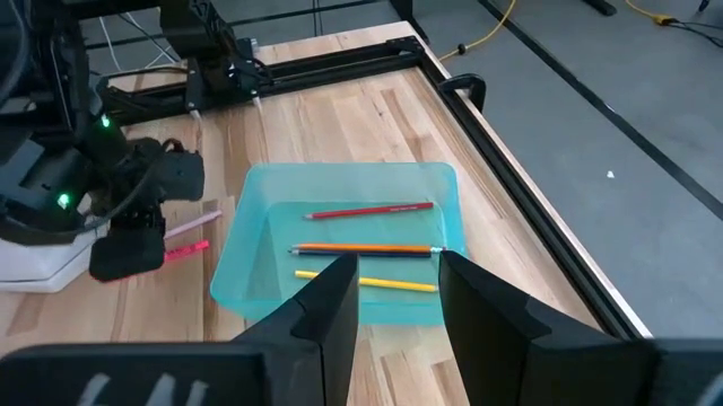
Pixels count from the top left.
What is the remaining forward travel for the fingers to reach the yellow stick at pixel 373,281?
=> Estimated 27.2 cm.
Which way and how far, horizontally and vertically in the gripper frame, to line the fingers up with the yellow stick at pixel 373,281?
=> Go 0.7 cm to the left and 17.9 cm down.
